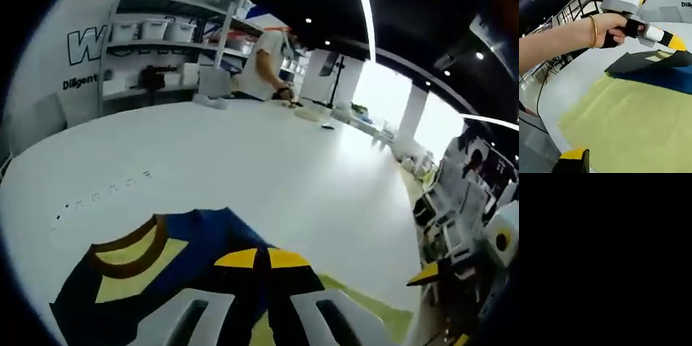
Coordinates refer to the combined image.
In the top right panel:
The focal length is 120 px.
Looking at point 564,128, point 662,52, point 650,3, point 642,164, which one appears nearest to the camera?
point 642,164

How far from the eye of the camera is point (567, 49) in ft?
0.599

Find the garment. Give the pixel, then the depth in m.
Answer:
(645, 127), 0.202 m

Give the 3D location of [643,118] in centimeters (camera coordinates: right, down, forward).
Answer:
(7.6, 6.6, 21.9)

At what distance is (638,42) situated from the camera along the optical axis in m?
0.578

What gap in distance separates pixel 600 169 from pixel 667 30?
0.826 meters

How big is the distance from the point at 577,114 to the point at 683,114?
274 mm

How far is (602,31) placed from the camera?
17.8 centimetres

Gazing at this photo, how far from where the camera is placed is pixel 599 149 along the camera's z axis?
0.209m

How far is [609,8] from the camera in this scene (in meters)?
0.161

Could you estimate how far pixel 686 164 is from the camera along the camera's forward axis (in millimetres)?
114

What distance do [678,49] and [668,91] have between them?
0.359 ft

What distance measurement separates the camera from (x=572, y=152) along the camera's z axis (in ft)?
0.317

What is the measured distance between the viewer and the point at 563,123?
12.62 inches

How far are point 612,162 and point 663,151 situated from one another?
0.095m

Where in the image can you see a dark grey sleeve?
[680, 59]

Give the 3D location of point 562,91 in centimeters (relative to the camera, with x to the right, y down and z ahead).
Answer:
(-19.0, 1.6, 47.8)

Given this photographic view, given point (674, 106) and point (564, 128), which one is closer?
point (674, 106)

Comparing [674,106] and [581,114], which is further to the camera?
[581,114]
